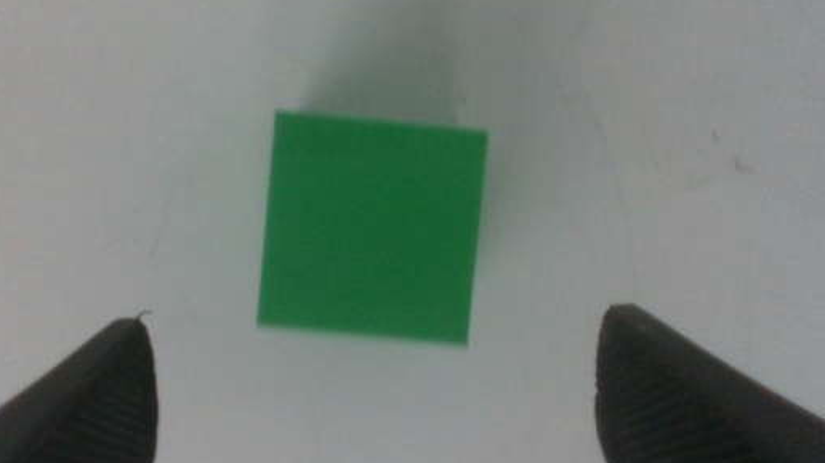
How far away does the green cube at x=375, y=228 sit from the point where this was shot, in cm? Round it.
17 cm

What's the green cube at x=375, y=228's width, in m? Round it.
0.05 m

